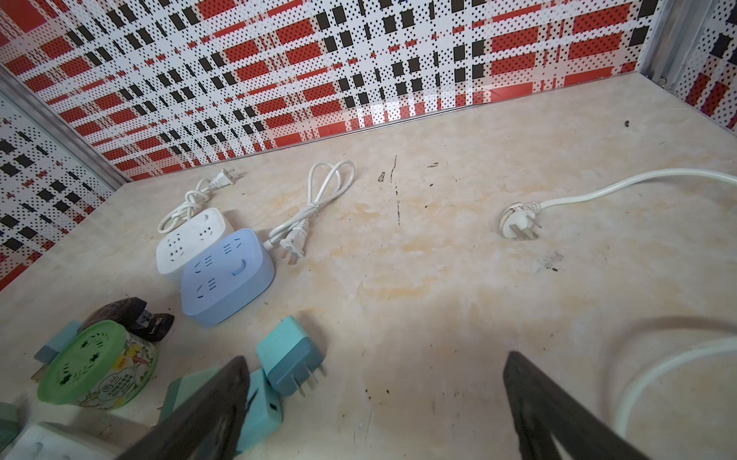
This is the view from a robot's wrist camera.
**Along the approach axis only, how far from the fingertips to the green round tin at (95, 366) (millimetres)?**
90 mm

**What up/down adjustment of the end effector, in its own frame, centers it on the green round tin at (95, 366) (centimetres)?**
down 11.8 cm

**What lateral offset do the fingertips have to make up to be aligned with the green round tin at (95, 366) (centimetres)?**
left 24.2 cm

